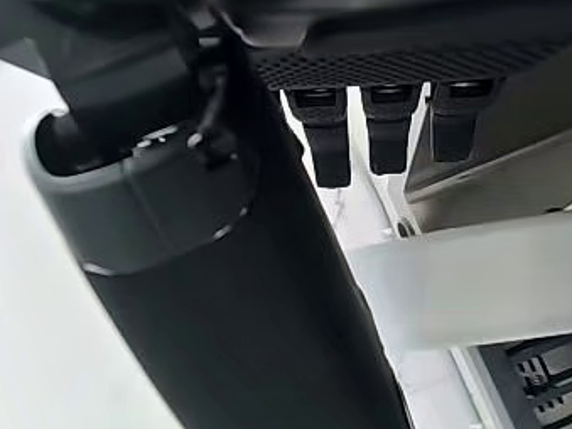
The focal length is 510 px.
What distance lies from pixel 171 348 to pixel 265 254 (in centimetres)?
1.9

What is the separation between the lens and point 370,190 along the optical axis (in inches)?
22.66

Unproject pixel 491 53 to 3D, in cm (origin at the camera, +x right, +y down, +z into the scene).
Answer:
(3.0, -2.4, 7.3)

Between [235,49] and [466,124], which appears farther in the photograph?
[466,124]

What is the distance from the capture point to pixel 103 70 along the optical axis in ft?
0.188

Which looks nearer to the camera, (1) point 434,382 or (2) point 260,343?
(2) point 260,343

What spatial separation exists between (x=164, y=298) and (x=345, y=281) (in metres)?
0.027

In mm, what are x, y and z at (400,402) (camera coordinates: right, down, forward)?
(21, 34, 90)

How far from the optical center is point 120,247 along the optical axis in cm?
6.4

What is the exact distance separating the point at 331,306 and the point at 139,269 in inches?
1.08

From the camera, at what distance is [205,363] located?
72 millimetres

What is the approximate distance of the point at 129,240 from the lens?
64 millimetres

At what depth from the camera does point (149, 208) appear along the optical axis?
62 millimetres

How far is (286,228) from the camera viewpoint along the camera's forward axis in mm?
69

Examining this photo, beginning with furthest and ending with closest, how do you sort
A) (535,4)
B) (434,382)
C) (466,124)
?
(434,382)
(466,124)
(535,4)

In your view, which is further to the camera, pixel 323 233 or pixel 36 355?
pixel 36 355

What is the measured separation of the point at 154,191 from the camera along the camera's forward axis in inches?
2.42

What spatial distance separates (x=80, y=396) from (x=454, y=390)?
1.318ft

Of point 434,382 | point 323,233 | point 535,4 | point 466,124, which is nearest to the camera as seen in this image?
point 535,4

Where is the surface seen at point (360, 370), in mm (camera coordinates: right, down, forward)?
(12, 24, 78)

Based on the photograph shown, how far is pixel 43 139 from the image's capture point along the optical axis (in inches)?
2.50
